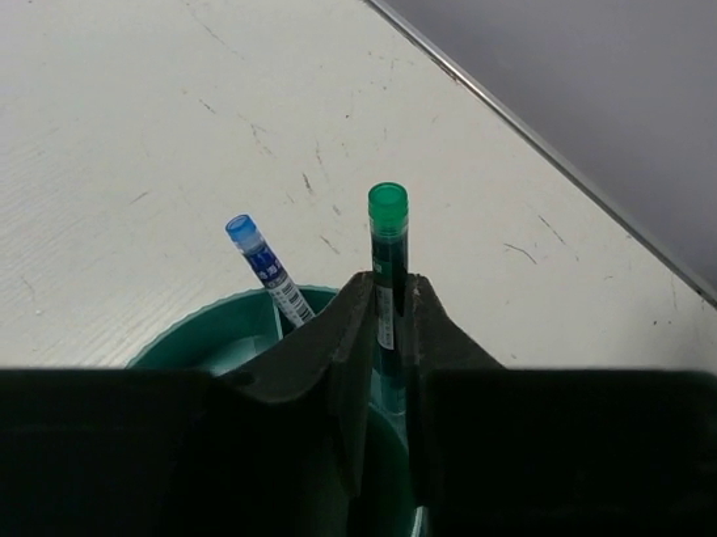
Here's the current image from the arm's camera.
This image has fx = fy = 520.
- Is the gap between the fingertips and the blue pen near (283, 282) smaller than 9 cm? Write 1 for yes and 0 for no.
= 1
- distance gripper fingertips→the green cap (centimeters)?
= 2.7
